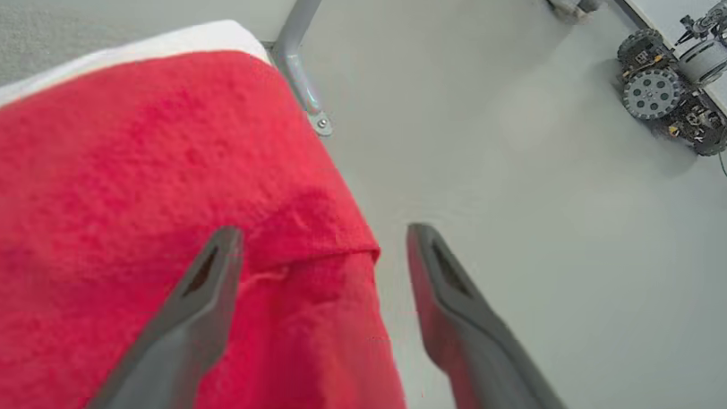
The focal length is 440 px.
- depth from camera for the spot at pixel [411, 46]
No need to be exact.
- 130 cm.
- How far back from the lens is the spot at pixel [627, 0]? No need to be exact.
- 295 cm.
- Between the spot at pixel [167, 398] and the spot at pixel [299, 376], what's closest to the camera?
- The spot at pixel [167, 398].
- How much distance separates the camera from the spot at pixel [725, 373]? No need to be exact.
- 127 cm.
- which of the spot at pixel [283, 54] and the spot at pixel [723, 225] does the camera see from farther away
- The spot at pixel [723, 225].
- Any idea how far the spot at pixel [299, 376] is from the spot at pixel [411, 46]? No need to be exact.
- 126 cm.
